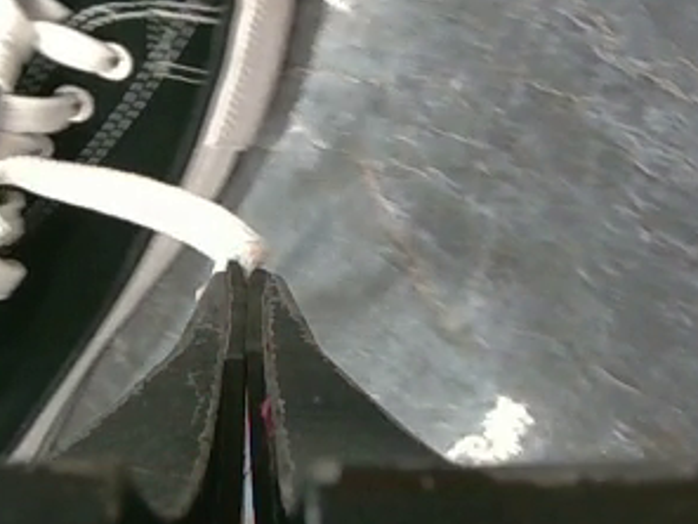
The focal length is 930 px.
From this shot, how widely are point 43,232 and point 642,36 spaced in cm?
15.3

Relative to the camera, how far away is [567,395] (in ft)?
0.77

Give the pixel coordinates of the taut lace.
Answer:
(126,204)

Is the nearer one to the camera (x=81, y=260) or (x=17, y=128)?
(x=17, y=128)

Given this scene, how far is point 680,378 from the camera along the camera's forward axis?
0.742ft

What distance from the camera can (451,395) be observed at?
0.796ft

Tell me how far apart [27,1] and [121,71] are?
0.094 feet

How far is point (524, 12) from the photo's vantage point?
0.22 meters

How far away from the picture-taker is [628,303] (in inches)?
8.91

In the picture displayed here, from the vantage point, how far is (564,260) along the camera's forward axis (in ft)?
0.75

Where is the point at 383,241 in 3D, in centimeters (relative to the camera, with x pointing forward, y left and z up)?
(24.1, -0.8, 0.6)

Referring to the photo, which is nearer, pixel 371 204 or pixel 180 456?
pixel 180 456

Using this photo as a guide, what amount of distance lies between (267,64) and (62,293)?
8.0cm

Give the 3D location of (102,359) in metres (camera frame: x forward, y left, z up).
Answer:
(0.271, 0.073, -0.029)

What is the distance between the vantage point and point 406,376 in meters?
0.24

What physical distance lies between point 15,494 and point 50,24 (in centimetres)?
19.5

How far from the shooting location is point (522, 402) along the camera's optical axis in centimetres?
23.8
